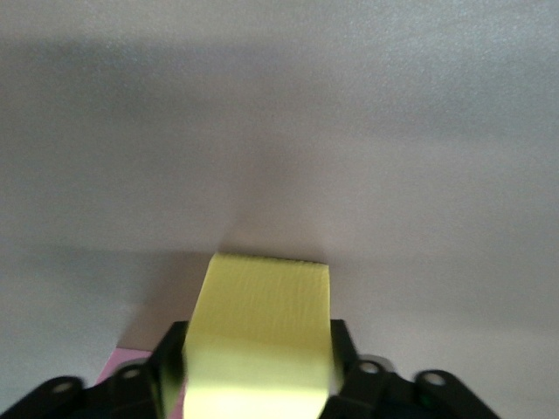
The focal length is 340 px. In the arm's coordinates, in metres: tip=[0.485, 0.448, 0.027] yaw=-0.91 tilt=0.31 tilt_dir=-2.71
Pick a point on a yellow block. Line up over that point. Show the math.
Yellow block: at (262, 306)
Spot straight below the gripper: (259, 333)
Gap right in the image ≈ 0.003 m
Gap up in the image ≈ 0.022 m
Image right, in the arm's axes = (cos(yaw), sin(yaw)) = (cos(-0.91), sin(-0.91)) = (0.614, -0.790)
Image up, in the arm's axes = (-sin(yaw), cos(yaw)) = (0.790, 0.614)
Move = gap right × image right + gap up × image up = 0.003 × (0.614, -0.790) + 0.022 × (0.790, 0.614) = (0.019, 0.011) m
Goal = tip + move = (0.485, 0.448) + (0.019, 0.011) = (0.504, 0.459) m
Distance to move = √(0.019² + 0.011²) = 0.022 m
Lined up already (within 0.02 m)? 0.022 ≥ 0.02, so no
